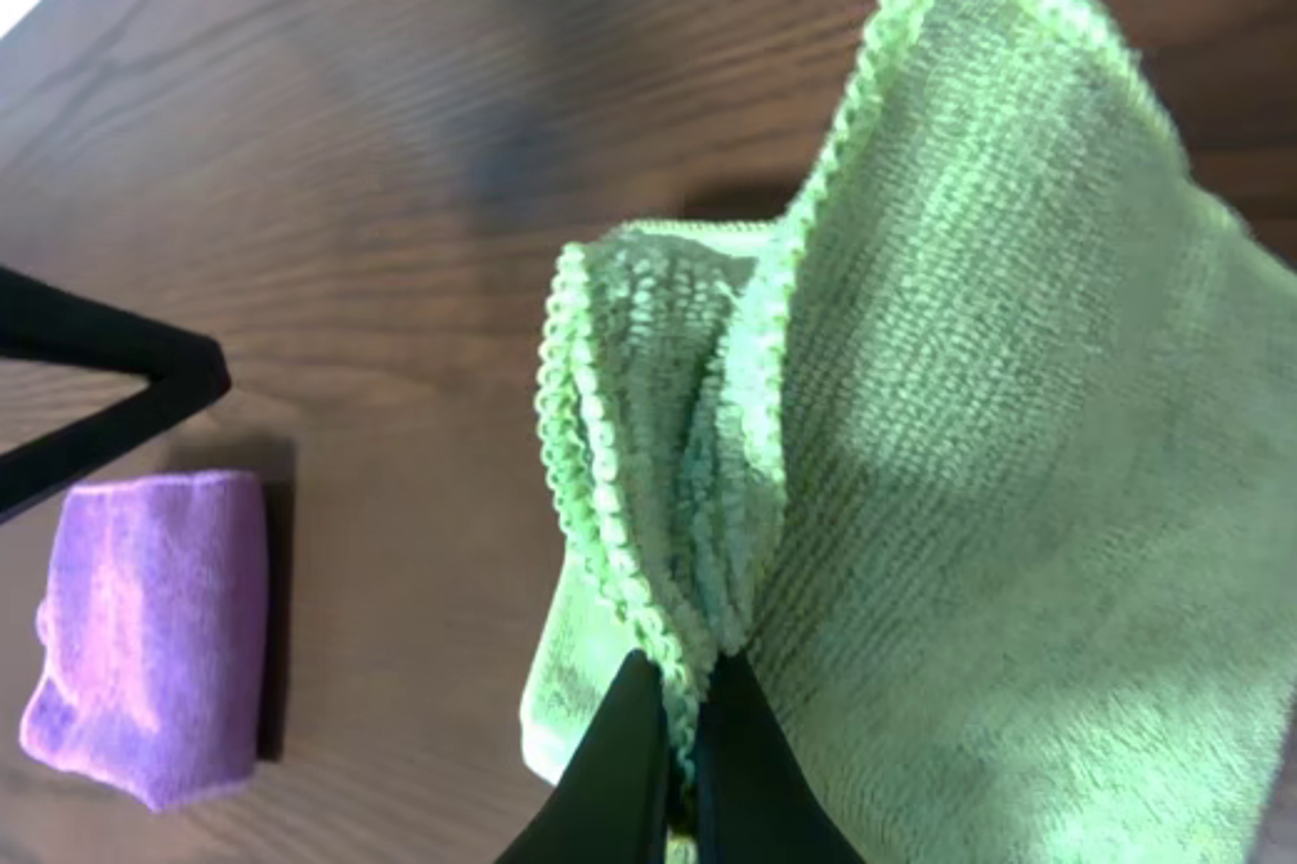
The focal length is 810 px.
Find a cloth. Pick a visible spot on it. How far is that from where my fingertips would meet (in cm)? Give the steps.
Where the fingertips would meet: pixel (675, 709), depth ≈ 9.5 cm
Cloth: pixel (140, 718), depth ≈ 31.3 cm
Ahead = object depth − fingertip depth = 31.3 − 9.5 = 21.8 cm
Right of the fingertips ≈ -21.0 cm
Down from the fingertips ≈ 8.5 cm
Total distance = √(ahead² + right² + down²) = √(21.8² + (-21.0)² + 8.5²) = 31.4 cm
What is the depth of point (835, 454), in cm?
11.3
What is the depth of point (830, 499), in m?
0.114
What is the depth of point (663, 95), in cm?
24.4
